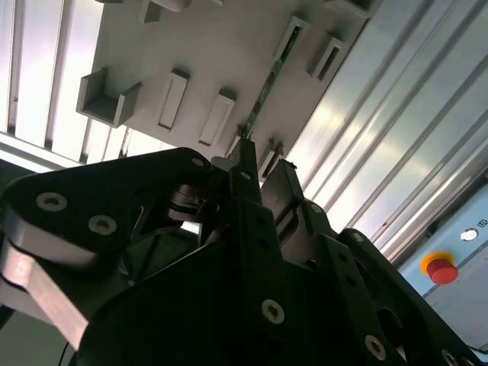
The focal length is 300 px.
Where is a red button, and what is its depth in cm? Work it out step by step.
Position in the image: (441, 271)
Edges: (436, 259), (448, 283)
Span in pixels = sqrt((448 - 436)**2 + (283 - 259)**2) = 27 px
True span ~ 2.9 cm
Distance = focal length * true span / span in pixels = 300 * 2.9 / 27 = 32.2 cm
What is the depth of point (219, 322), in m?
0.07
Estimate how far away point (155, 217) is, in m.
0.10
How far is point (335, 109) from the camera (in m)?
0.30
